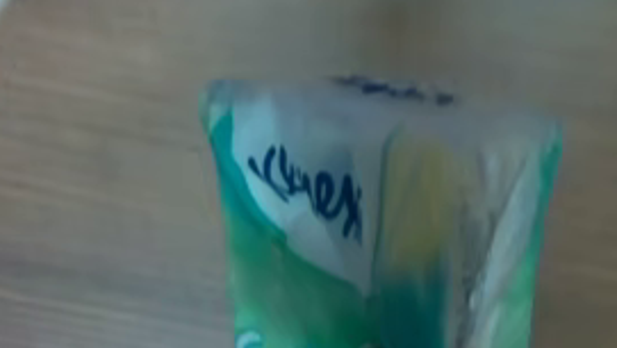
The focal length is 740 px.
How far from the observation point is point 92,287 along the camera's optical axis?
25.8 cm

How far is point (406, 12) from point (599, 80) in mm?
65

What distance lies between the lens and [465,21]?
0.730 feet

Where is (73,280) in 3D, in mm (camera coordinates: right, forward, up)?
(-73, 258, -34)

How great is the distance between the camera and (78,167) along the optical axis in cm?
24.9

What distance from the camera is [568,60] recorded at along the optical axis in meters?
0.221

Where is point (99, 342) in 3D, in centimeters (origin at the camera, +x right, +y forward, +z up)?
(-6.7, 26.3, -5.5)

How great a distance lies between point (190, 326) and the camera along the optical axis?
0.258m

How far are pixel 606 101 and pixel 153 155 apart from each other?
5.69 inches

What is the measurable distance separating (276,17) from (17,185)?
3.86 inches

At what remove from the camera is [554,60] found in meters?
0.222

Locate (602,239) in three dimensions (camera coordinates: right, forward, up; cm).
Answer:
(9.7, 23.3, -2.2)

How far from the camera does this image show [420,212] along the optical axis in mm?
87

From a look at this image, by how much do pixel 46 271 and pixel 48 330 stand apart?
2.0cm

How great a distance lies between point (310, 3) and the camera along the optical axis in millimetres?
227

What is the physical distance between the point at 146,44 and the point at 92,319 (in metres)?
0.093

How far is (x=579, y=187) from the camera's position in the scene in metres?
0.230
